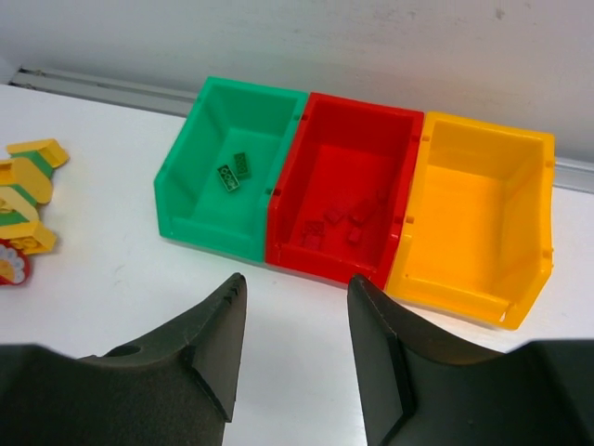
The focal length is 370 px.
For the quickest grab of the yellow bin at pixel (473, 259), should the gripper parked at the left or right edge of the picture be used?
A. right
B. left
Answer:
A
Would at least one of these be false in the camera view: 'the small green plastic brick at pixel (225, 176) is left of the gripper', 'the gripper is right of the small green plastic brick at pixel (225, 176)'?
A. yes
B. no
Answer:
B
